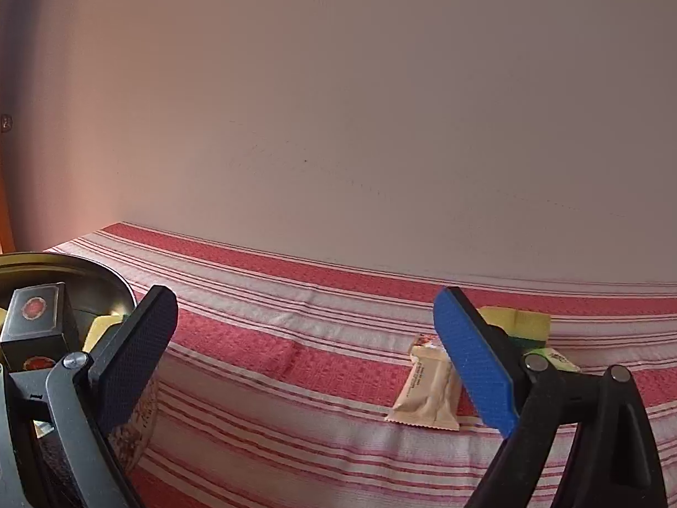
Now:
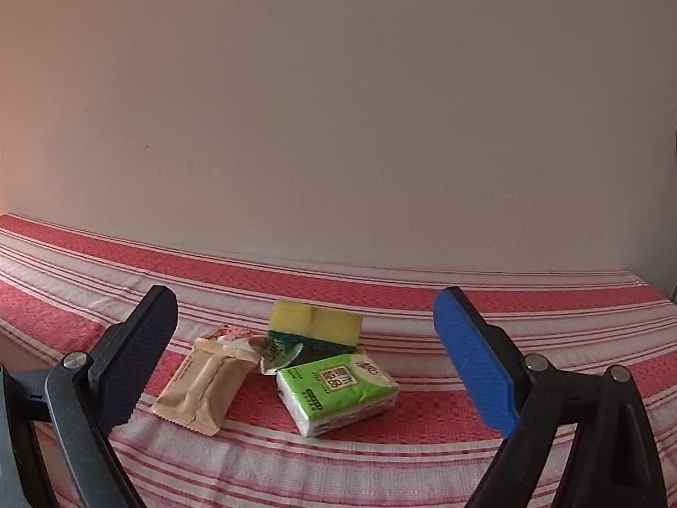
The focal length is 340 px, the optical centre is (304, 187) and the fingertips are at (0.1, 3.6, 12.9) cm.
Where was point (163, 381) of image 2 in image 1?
[388, 390]
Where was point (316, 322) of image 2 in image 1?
[517, 323]
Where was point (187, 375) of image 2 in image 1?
[423, 381]
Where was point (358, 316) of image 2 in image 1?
[545, 318]
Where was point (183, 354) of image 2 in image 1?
[396, 364]
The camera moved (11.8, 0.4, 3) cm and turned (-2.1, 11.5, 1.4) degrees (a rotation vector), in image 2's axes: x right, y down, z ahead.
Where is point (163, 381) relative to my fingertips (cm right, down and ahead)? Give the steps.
Same point in image 1: (388, 390)
Lens distortion: too large to triangulate
Depth ≈ 19.2 cm
Right of the camera ≈ -9.8 cm
Down from the camera ≈ 13.5 cm
From the fingertips = (right, down, depth) − fingertips = (-9.8, 13.5, 19.2) − (0.1, 3.6, 12.9) = (-9.9, 9.9, 6.3) cm
If I closed now, would that point be between the fingertips? no
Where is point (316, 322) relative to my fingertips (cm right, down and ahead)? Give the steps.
Same point in image 1: (517, 323)
Lens distortion: too large to triangulate
Depth ≈ 22.0 cm
Right of the camera ≈ 0.8 cm
Down from the camera ≈ 9.3 cm
From the fingertips = (right, down, depth) − fingertips = (0.8, 9.3, 22.0) − (0.1, 3.6, 12.9) = (0.7, 5.7, 9.1) cm
If I closed now, would that point be between the fingertips? no
